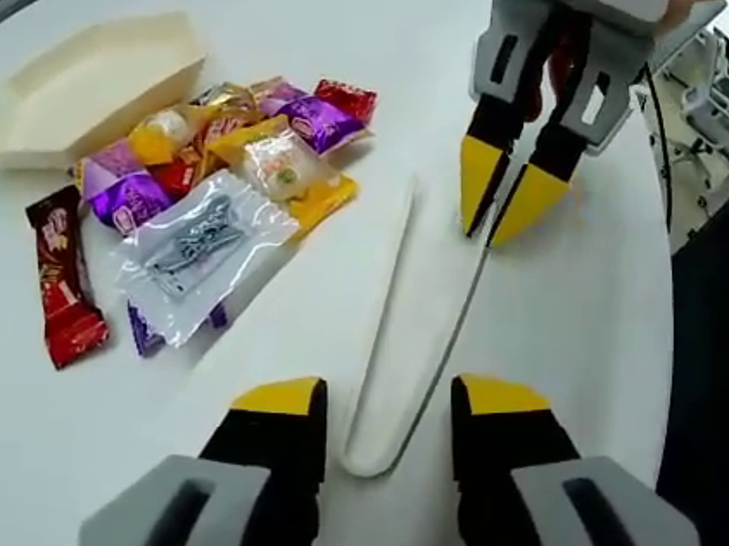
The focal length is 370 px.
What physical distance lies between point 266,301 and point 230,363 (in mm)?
32

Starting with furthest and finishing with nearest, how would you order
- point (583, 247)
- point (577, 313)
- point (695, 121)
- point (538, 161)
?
point (695, 121)
point (583, 247)
point (577, 313)
point (538, 161)

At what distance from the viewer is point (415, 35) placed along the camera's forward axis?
0.313m

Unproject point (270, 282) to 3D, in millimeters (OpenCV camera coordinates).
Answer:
(-41, 5, 157)

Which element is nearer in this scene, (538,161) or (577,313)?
(538,161)

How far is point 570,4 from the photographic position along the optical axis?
0.110 meters

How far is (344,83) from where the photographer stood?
0.223 m

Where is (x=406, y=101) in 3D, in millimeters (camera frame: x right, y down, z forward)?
(30, -124, 243)

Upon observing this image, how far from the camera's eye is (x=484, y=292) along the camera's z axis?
0.168 m

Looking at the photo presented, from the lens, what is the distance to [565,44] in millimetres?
141

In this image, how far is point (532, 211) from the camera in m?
0.156

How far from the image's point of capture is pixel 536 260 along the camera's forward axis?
7.14 inches

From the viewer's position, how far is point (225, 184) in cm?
16.6

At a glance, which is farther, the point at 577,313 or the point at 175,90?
the point at 175,90

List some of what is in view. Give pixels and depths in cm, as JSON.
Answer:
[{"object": "matt cream container", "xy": [87, 88], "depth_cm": 21.0}, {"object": "snack packets", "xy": [201, 209], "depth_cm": 15.6}]

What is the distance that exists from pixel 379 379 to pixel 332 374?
0.018 metres

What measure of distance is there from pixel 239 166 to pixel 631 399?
234 mm

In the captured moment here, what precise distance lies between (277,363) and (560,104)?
17.0 centimetres
